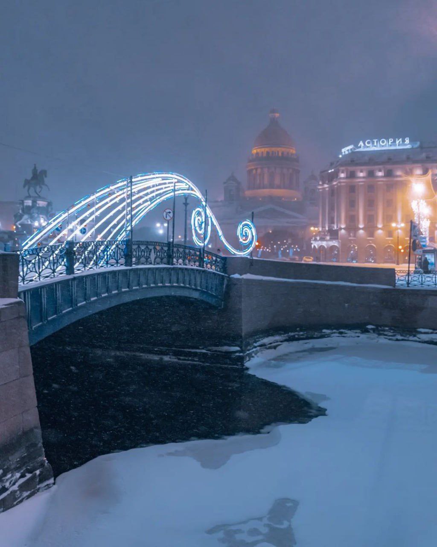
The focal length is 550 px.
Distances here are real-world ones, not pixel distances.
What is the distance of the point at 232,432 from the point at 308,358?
9.76 m

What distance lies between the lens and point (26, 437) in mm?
12234

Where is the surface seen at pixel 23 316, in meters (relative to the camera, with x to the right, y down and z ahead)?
(-4.45, 0.97, 12.48)

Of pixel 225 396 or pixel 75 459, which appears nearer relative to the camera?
pixel 75 459

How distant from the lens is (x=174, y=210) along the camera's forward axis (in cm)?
2780

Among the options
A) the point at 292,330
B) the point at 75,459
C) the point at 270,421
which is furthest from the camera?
the point at 292,330

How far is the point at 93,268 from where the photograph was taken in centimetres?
2006

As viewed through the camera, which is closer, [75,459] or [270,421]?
[75,459]

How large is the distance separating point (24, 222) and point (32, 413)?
46086 millimetres

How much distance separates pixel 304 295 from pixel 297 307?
0.77m

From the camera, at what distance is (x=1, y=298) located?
1241 cm

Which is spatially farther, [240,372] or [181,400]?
[240,372]

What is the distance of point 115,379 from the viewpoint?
84.5ft

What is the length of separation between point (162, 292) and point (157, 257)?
1.80 m

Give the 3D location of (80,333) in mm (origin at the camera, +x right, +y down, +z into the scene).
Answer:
(-7874, 3431, 31266)

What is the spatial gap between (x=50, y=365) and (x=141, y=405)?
895 centimetres

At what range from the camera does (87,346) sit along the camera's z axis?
31.5 metres

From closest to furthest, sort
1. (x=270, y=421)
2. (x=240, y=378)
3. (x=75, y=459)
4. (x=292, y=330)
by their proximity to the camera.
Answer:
(x=75, y=459), (x=270, y=421), (x=240, y=378), (x=292, y=330)

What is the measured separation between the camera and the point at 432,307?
29.5 metres

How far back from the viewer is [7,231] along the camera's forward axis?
53.2 metres

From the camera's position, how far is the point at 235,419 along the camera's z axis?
65.7ft

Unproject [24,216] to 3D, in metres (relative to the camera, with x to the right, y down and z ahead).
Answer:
(-20.36, -5.98, 57.38)

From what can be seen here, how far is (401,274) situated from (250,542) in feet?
95.1
